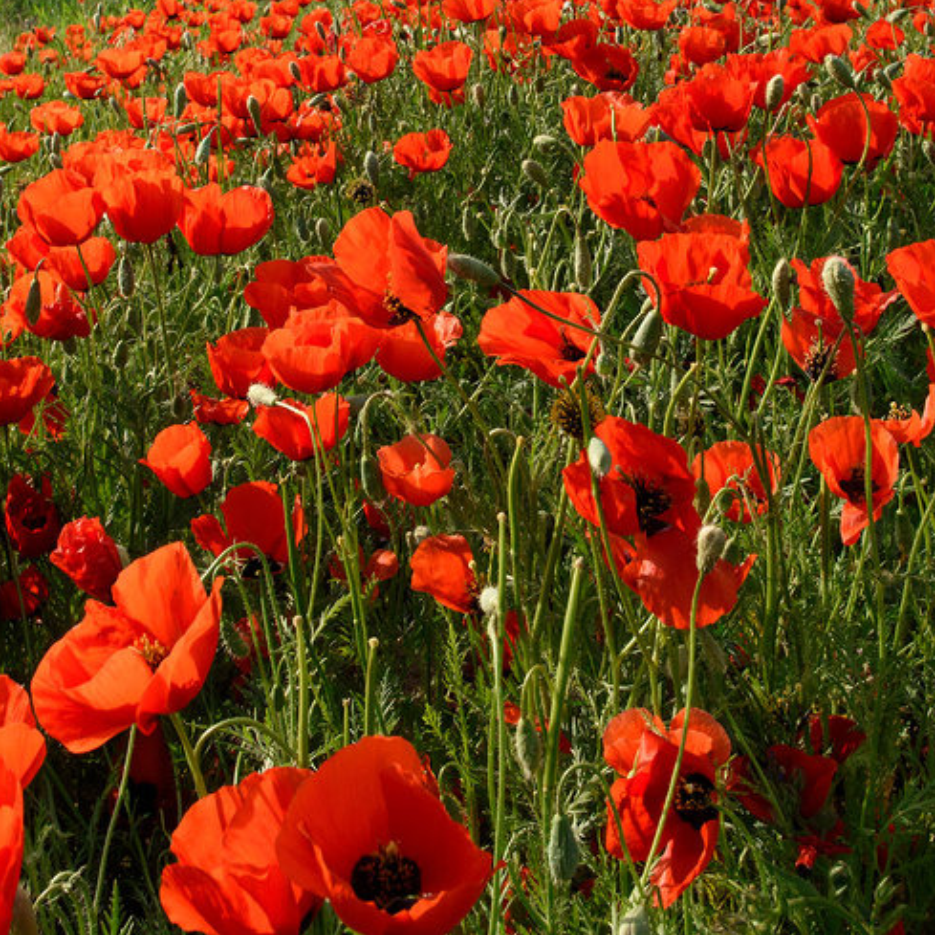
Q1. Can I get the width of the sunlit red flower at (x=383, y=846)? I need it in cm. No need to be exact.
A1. around 7 cm

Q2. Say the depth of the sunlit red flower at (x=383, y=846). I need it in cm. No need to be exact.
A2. around 48 cm

